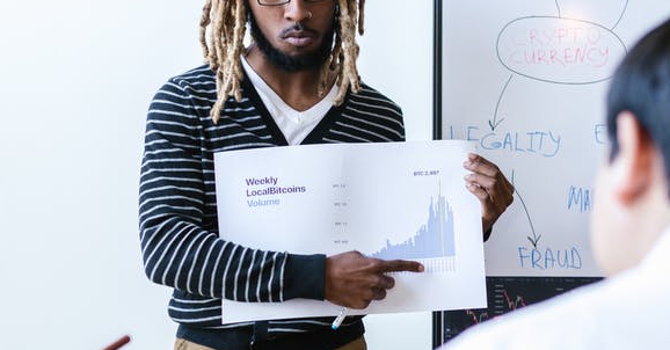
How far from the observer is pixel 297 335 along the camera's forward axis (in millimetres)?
1885

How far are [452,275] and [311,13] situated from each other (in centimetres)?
50

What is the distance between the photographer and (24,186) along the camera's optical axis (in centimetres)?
274

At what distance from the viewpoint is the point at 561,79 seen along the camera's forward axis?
7.08 ft

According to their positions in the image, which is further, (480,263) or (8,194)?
(8,194)

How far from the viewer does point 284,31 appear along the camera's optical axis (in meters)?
1.95

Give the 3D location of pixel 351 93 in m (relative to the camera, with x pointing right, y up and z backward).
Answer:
(0.03, 0.14, -2.02)

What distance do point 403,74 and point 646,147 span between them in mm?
1789

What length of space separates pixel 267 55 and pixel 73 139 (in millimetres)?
893

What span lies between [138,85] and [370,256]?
1016 mm

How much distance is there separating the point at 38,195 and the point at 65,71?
30 cm

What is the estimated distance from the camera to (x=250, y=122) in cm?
193

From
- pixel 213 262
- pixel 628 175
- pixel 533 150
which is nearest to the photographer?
pixel 628 175

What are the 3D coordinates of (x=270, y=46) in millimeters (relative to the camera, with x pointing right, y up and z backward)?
(-108, 218, -1976)

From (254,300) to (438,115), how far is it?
0.59 m

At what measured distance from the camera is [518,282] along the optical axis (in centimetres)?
215

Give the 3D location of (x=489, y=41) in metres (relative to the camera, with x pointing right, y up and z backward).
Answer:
(0.30, 0.25, -2.18)

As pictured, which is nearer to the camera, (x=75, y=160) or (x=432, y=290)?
(x=432, y=290)

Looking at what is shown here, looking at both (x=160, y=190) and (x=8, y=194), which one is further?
(x=8, y=194)

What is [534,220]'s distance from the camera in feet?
7.05

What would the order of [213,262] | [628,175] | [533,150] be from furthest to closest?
[533,150], [213,262], [628,175]

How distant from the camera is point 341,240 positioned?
188cm

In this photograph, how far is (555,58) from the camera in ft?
7.09
